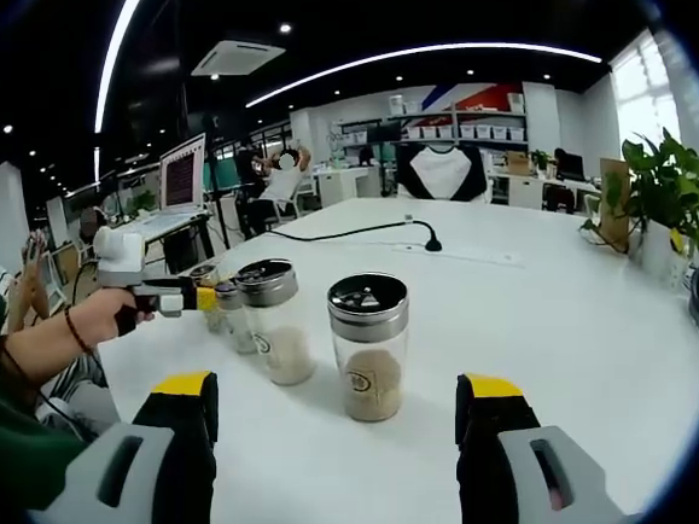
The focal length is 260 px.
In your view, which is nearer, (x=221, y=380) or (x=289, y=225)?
(x=221, y=380)

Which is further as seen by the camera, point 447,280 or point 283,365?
point 447,280

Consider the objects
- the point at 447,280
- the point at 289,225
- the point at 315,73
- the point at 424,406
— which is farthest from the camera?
the point at 315,73

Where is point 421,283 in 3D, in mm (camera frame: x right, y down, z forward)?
(119, 34, 405)

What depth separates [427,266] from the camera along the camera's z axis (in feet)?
1.516

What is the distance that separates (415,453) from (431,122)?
5424 millimetres

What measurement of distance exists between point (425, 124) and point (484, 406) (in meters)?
5.458

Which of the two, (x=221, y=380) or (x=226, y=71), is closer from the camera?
(x=221, y=380)

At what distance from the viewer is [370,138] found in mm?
3773

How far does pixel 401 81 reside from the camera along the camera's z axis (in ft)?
14.125

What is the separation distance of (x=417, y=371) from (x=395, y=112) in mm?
5401

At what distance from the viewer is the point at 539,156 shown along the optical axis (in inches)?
84.48

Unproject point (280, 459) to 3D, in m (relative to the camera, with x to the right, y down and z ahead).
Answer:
(-0.054, 0.162, 0.156)

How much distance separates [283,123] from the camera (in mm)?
5341

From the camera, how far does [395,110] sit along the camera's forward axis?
4498mm

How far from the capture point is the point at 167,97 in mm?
2513

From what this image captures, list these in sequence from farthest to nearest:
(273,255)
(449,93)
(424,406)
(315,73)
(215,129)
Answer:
(449,93) > (315,73) > (215,129) > (273,255) > (424,406)

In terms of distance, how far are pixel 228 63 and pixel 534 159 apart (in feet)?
12.557

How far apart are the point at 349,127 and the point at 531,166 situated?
416.2 cm

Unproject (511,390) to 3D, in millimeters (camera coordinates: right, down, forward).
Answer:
(67, 52, 79)

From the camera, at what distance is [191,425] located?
0.195 feet

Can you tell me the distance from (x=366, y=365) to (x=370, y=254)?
0.393 meters

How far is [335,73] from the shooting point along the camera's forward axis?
421.3cm
